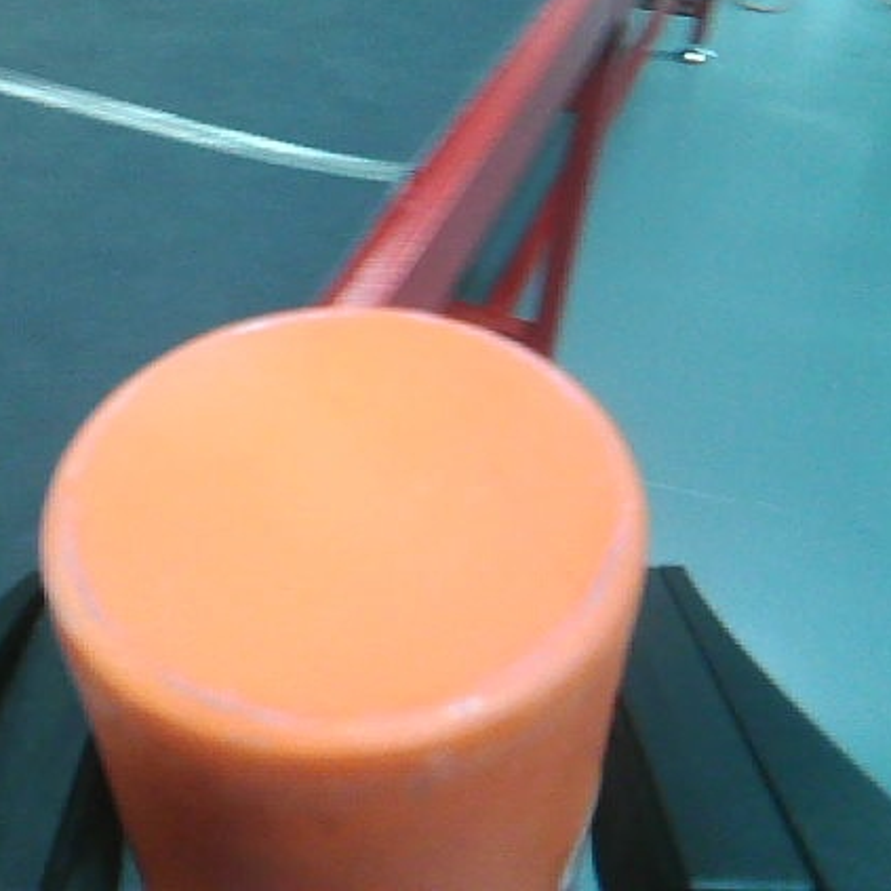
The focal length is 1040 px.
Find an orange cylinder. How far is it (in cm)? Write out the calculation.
Location: (342, 531)
Opposite edges: (49, 599), (639, 599)
Size in pixels = 639 - 49 = 590 px
Physical size ≈ 4.6 cm
Distance from the camera = focal length · physical size / size in pixels = 1040 · 4.6 / 590 = 8.1 cm
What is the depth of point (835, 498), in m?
1.721
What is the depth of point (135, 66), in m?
0.833
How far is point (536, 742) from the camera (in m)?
0.075
